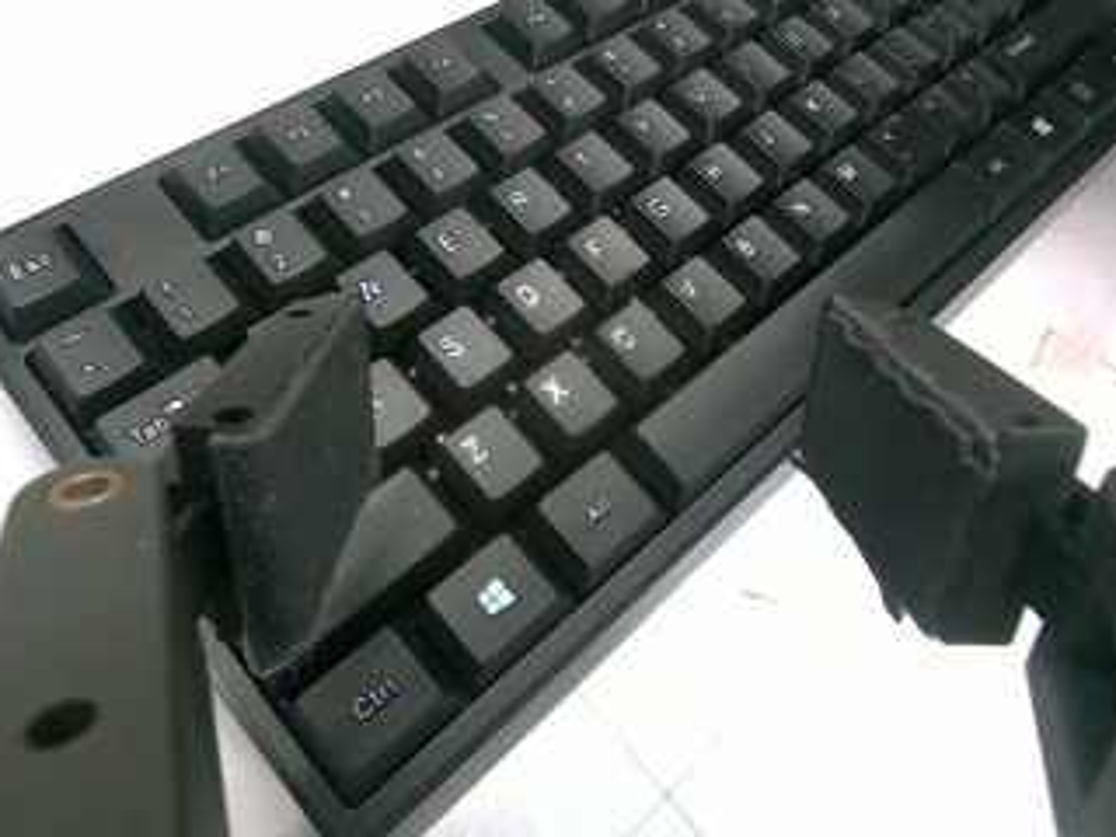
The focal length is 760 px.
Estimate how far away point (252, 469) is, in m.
0.075
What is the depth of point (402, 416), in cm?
13.2
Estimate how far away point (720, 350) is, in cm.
15.5
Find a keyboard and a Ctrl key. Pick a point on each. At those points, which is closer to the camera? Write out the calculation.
Keyboard: pixel (594, 186), depth ≈ 16.0 cm
Ctrl key: pixel (378, 706), depth ≈ 11.3 cm
Compare the depths: 11.3 < 16.0
Answer: Ctrl key
